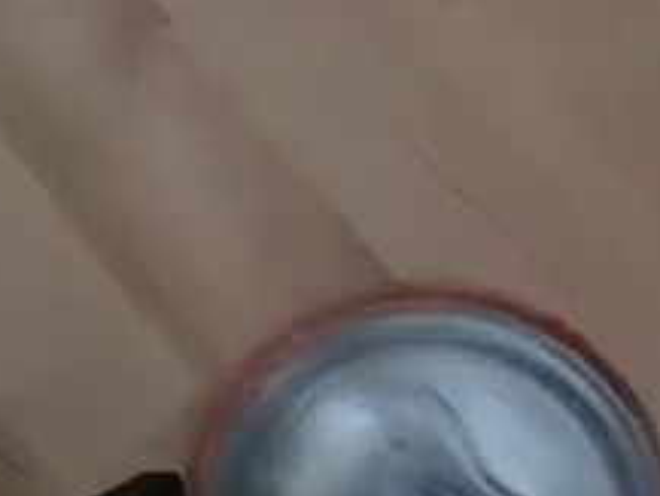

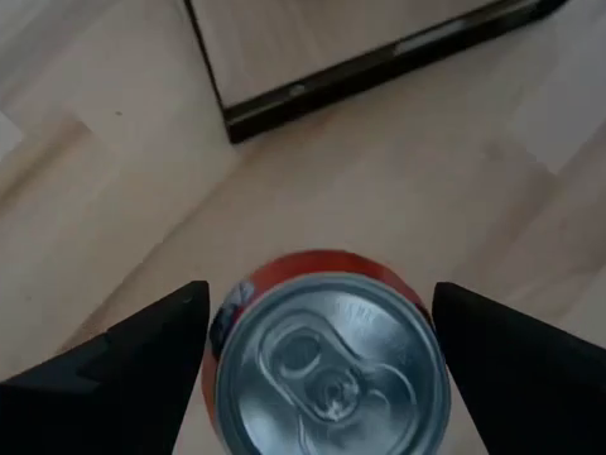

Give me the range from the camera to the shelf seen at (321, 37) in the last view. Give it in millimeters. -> 185 mm.
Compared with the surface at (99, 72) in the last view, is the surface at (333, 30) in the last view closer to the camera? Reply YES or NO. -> YES.
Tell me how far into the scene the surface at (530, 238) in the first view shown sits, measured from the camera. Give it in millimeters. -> 237 mm.
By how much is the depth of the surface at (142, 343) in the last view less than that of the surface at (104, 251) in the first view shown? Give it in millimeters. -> 178 mm.
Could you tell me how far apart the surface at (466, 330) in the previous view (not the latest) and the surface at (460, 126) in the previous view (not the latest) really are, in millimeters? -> 53 mm.
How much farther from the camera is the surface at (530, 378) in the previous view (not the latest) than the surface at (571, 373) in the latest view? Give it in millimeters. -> 152 mm.
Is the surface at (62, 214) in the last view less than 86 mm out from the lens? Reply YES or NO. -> NO.
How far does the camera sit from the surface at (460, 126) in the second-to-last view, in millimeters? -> 245 mm.
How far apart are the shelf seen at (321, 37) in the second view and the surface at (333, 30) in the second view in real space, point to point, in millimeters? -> 7 mm.
